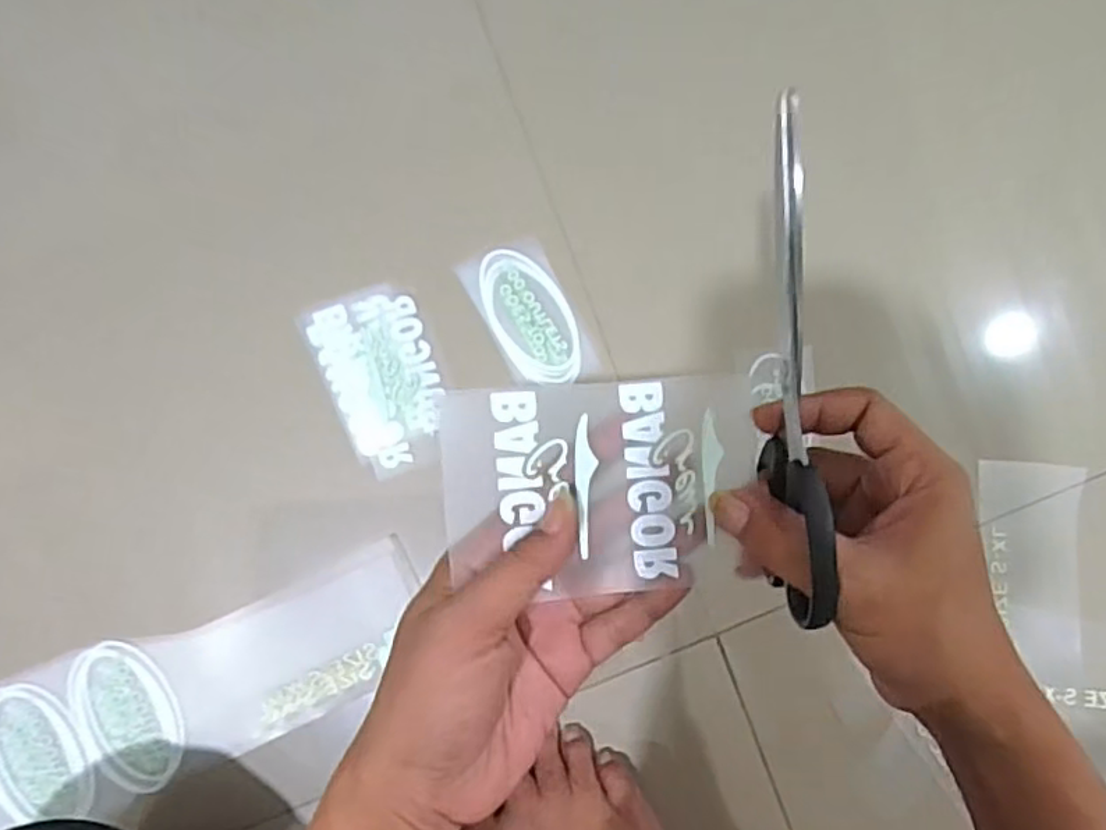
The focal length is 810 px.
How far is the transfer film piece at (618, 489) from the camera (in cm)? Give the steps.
Edges: (440, 460), (755, 460)
Actual size across the line of sight ~ 13.6 cm
Size in the image = 755 - 440 = 315 px
Distance from the camera = focal length * actual size / size in the image = 810 * 13.6 / 315 = 35.0 cm
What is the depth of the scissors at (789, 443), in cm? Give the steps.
Edges: (782, 91), (830, 625)
Actual size across the line of sight ~ 21.7 cm
Size in the image = sqrt((830 - 782)**2 + (625 - 91)**2) = 536 px
Distance from the camera = focal length * actual size / size in the image = 810 * 21.7 / 536 = 32.8 cm
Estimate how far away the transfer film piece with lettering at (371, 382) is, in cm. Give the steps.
Edges: (347, 295), (416, 466)
Actual size across the line of sight ~ 11.1 cm
Size in the image = sqrt((416 - 347)**2 + (466 - 295)**2) = 184 px
Distance from the camera = focal length * actual size / size in the image = 810 * 11.1 / 184 = 48.9 cm
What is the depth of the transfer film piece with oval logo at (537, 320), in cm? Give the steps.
Edges: (491, 249), (565, 382)
Actual size across the line of sight ~ 9.5 cm
Size in the image = sqrt((565 - 491)**2 + (382 - 249)**2) = 152 px
Distance from the camera = focal length * actual size / size in the image = 810 * 9.5 / 152 = 50.6 cm
